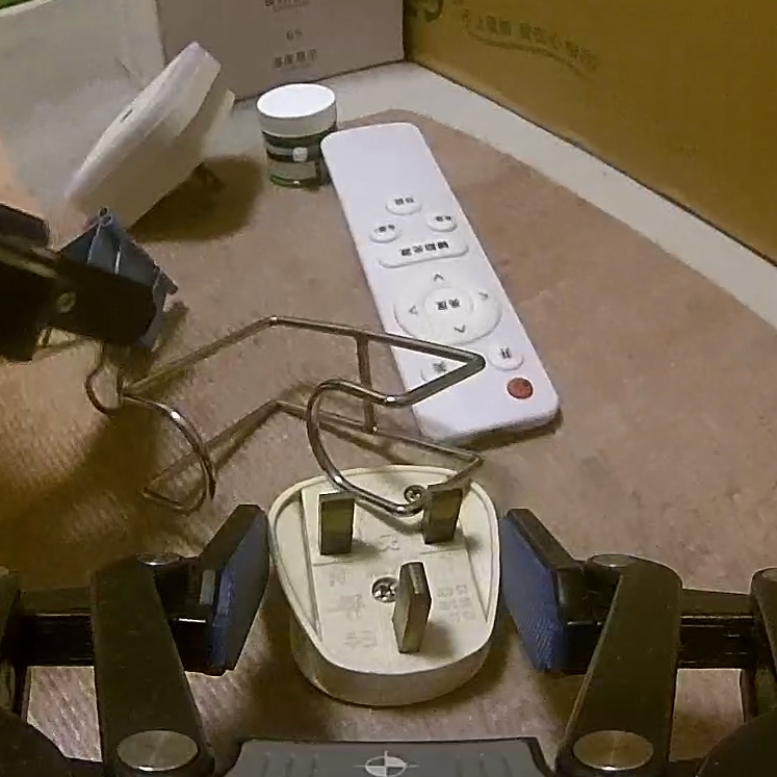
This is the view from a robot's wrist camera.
The arm sets a ruler down so it separates the small jar at (295, 115) from the remote at (435, 284). Which side of the ruler is the small jar at (295, 115) on in the image, right or left? -> left
Reading the photo row by row from the top, which of the small jar at (295, 115) or the white plug at (394, 599) would you reach first? -> the small jar
Rebuilding this photo as paper cutout layers, should the white plug at (394, 599) be placed behind the small jar at (295, 115)? -> no
If the white plug at (394, 599) gets picked up only if it is not closer to the camera than the remote at (435, 284), does the white plug at (394, 599) get picked up? -> no
If the photo were cut along a vertical line running between the small jar at (295, 115) and the remote at (435, 284), which piece would hold the remote at (435, 284), the left or right one? -> right
